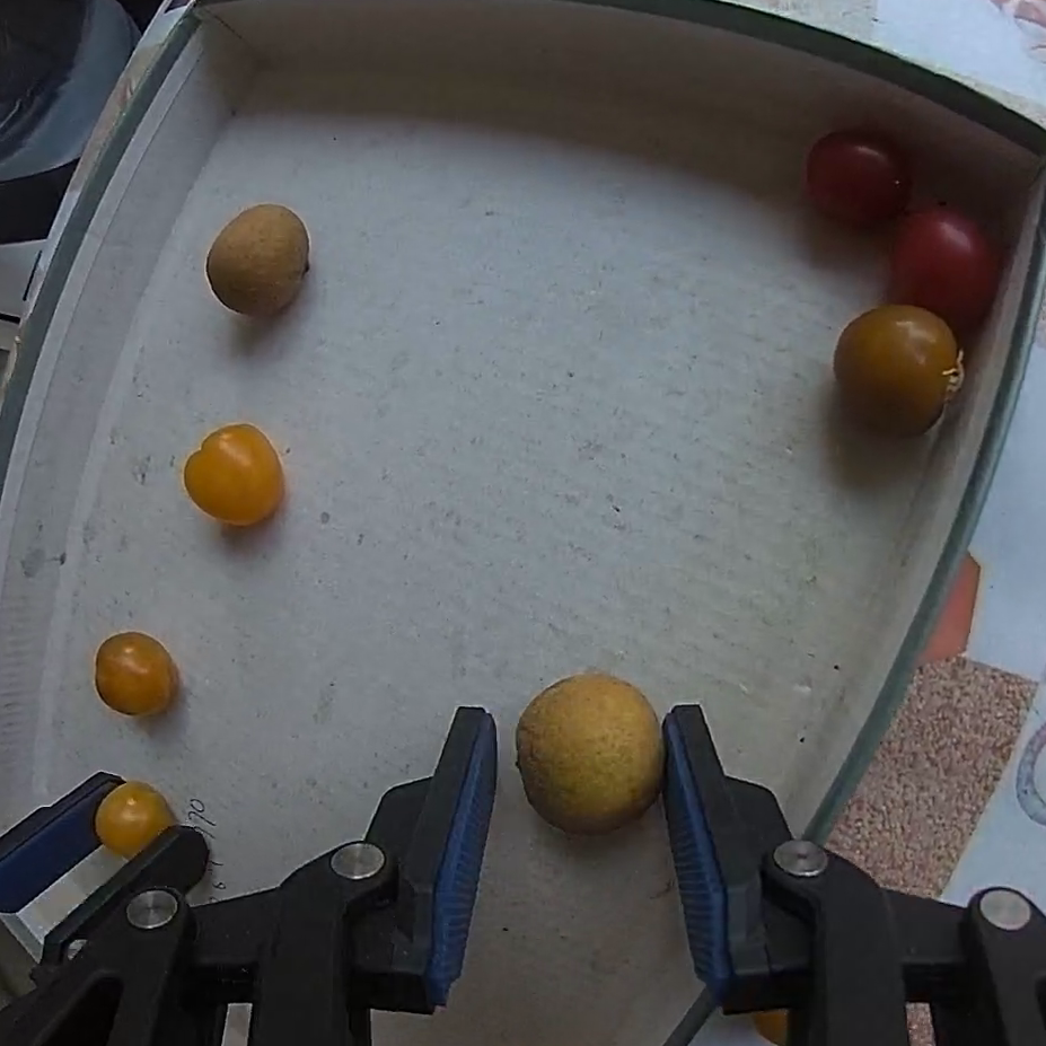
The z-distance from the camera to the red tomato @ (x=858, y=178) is 10.5 centimeters.
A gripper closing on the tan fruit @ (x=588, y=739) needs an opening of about 2.4 centimeters.
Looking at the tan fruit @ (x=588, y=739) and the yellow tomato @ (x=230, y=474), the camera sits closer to the tan fruit.
